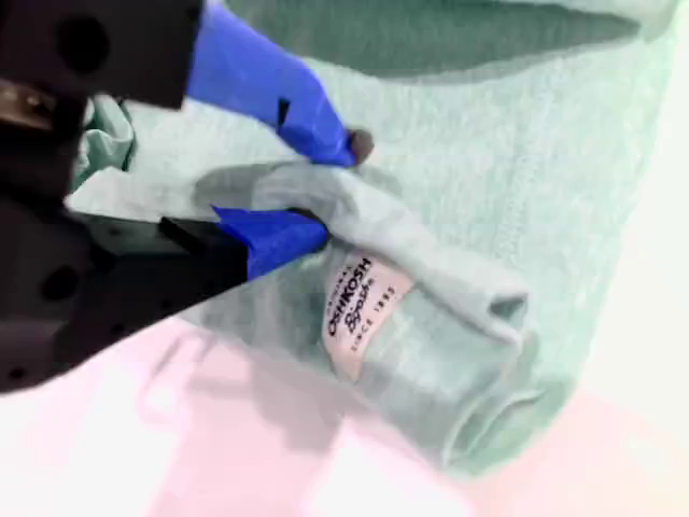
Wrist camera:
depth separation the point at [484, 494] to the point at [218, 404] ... 0.043 m
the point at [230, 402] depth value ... 0.155 m
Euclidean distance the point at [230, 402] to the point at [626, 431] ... 0.114 m
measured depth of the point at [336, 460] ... 0.134 m
